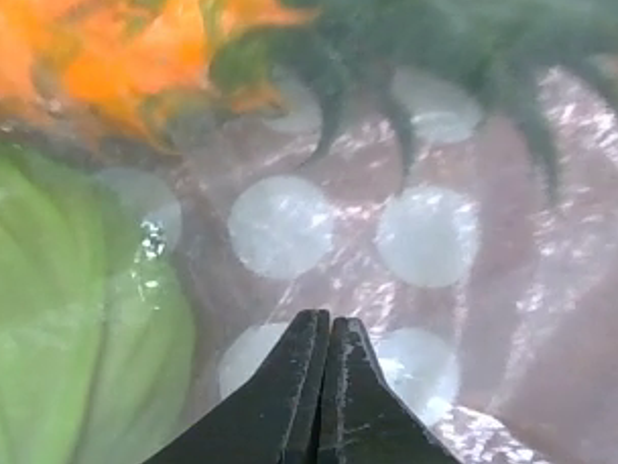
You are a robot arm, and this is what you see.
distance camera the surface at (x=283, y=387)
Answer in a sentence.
From the viewpoint of this photo, the surface at (x=283, y=387) is 4.1 inches away.
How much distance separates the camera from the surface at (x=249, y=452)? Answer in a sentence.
The distance from the camera to the surface at (x=249, y=452) is 3.3 inches.
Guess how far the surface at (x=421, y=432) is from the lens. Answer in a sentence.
Looking through the camera, the surface at (x=421, y=432) is about 3.6 inches away.
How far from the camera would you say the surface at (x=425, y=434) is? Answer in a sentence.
Seen from the camera, the surface at (x=425, y=434) lies at a depth of 3.5 inches.
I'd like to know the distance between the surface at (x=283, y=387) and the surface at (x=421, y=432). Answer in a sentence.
The surface at (x=421, y=432) lies at a distance from the surface at (x=283, y=387) of about 0.8 inches.
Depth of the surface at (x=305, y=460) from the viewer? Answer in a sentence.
The surface at (x=305, y=460) sits 3.3 inches from the camera.
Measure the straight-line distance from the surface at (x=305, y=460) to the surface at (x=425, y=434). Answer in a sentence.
The vector from the surface at (x=305, y=460) to the surface at (x=425, y=434) has a length of 0.6 inches.
